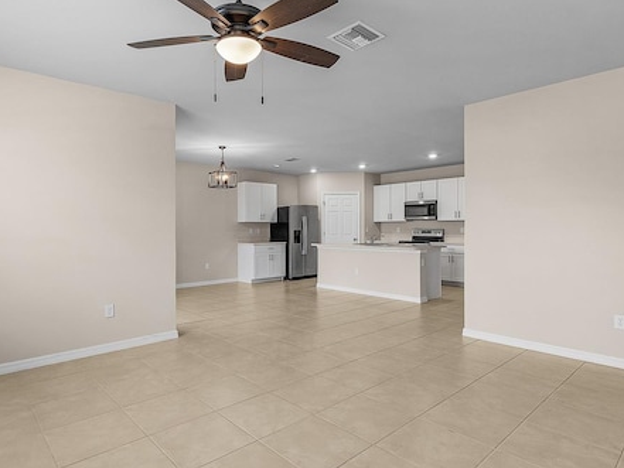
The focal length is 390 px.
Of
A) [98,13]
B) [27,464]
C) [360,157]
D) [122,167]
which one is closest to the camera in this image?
[27,464]

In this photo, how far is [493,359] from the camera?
3771 mm

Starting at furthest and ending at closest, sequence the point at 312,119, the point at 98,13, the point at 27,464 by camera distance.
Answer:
the point at 312,119 → the point at 98,13 → the point at 27,464

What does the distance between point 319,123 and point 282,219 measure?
4283 millimetres

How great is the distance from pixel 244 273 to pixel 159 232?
15.8 feet

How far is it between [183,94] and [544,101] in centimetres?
354

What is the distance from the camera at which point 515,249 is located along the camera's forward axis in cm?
420

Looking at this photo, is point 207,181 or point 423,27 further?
point 207,181

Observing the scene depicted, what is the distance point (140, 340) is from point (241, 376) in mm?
1425

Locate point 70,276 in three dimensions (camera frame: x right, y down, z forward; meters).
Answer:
(-2.28, 0.40, 3.49)

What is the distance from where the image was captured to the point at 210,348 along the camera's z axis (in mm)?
3922

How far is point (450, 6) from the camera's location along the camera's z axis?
8.35 ft

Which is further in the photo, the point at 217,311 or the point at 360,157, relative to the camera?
the point at 360,157

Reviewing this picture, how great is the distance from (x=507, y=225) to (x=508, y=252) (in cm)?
28

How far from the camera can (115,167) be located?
3.76m

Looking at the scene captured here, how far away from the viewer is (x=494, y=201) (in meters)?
4.33

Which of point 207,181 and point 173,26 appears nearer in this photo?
point 173,26

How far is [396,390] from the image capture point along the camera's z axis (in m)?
3.00

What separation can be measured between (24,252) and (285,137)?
381 cm

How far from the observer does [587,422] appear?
2.63 m

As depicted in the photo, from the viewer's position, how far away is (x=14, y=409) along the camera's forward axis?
2.51 metres

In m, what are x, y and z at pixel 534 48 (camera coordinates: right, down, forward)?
(1.68, -1.41, 3.19)

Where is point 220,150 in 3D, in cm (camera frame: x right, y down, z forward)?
(-164, -146, 678)
